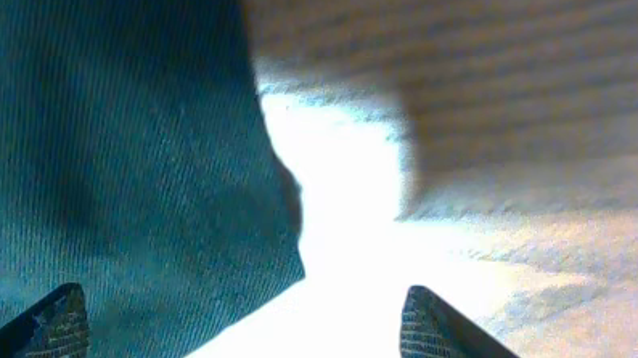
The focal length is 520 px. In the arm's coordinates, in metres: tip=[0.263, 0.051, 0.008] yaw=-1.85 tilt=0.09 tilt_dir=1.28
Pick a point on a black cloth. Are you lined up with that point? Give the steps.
Black cloth: at (2, 146)
Going straight down, the gripper lands at: (252, 254)
Gap right in the image ≈ -0.052 m
Gap up in the image ≈ 0.025 m
Image right, in the arm's axes = (cos(yaw), sin(yaw)) = (cos(-1.85), sin(-1.85)) = (-0.276, -0.961)
Image up, in the arm's axes = (-sin(yaw), cos(yaw)) = (0.961, -0.276)
Move = gap right × image right + gap up × image up = -0.052 × (-0.276, -0.961) + 0.025 × (0.961, -0.276) = (0.038, 0.043) m
Target = tip + move = (0.263, 0.051) + (0.038, 0.043) = (0.301, 0.094) m
Length of the move = √(0.038² + 0.043²) = 0.057 m
Lined up (within 0.02 m)? 0.057 ≥ 0.02, so no
